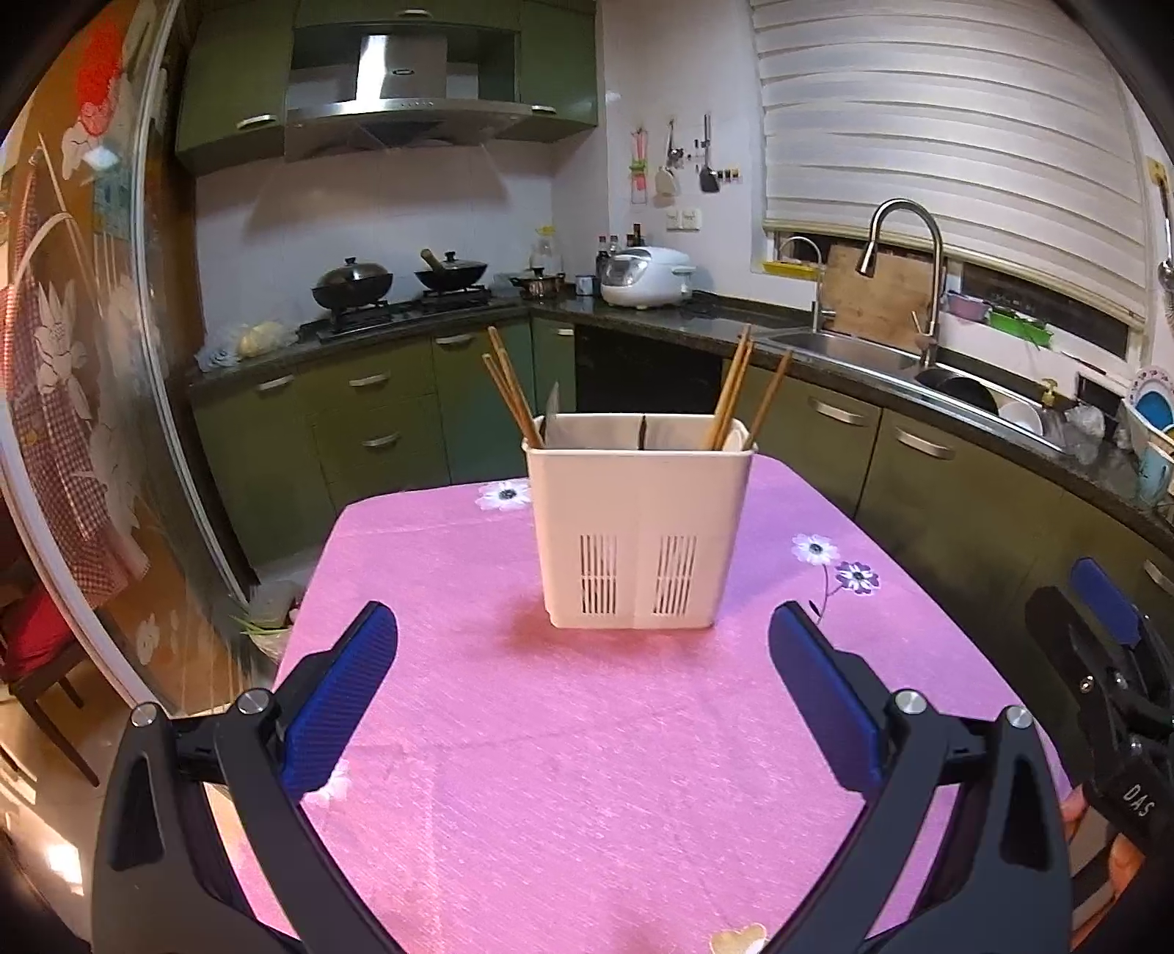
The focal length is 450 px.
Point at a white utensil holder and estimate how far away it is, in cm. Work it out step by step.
Location: (636, 533)
Endpoints: (535, 521), (738, 521)
Size in the image = 738 - 535 = 203 px
Actual size ≈ 13.4 cm
Distance from the camera = focal length · actual size / size in the image = 450 · 13.4 / 203 = 29.7 cm
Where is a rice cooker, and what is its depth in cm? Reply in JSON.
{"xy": [646, 275], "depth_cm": 133.9}
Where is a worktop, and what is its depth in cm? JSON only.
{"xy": [587, 770], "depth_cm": 23.8}
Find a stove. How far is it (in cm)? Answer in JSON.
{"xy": [363, 318], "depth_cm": 143.6}
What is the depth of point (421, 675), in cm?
30.2
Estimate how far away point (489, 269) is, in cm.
199.2
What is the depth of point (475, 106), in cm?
119.3
